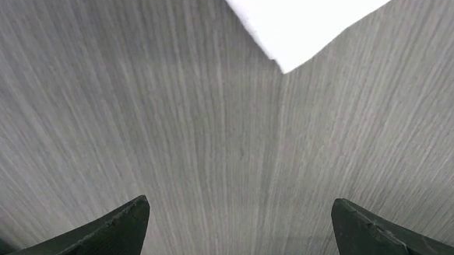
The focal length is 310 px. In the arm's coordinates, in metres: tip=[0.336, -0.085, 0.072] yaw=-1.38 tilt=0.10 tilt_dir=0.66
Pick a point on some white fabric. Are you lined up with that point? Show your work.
White fabric: at (293, 15)
Going straight down, the gripper lands at: (247, 126)
Error right in the picture ≈ 0.020 m
Error up in the picture ≈ 0.068 m
Picture right, in the arm's axes = (cos(yaw), sin(yaw)) = (cos(-1.38), sin(-1.38)) = (0.190, -0.982)
Picture up, in the arm's axes = (-sin(yaw), cos(yaw)) = (0.982, 0.190)
Move = error right × picture right + error up × picture up = 0.020 × (0.190, -0.982) + 0.068 × (0.982, 0.190) = (0.071, -0.007) m
Goal = tip + move = (0.336, -0.085) + (0.071, -0.007) = (0.407, -0.092) m
Length of the move = √(0.071² + (-0.007)²) = 0.071 m
Lined up (within 0.02 m)? 0.071 ≥ 0.02, so no
